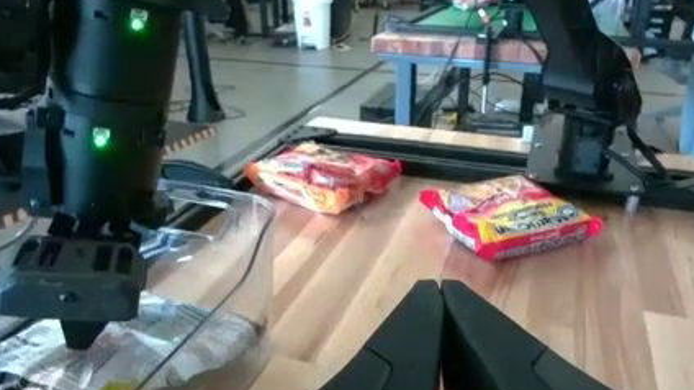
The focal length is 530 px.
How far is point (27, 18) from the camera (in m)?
0.216
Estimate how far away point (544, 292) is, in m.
0.436
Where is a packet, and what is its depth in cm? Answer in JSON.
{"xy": [324, 179], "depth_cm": 55.1}
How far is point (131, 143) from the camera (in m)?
0.261
